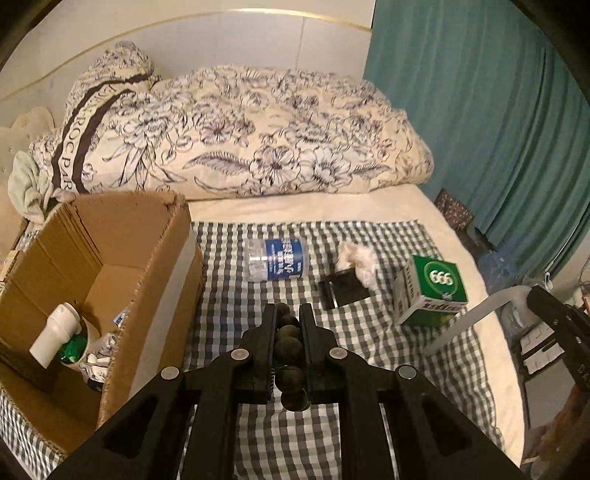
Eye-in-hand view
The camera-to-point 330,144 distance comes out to eighteen inches.
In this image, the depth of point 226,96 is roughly nineteen inches.
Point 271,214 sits eighteen inches from the camera.
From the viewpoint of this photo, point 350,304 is thirteen inches away.
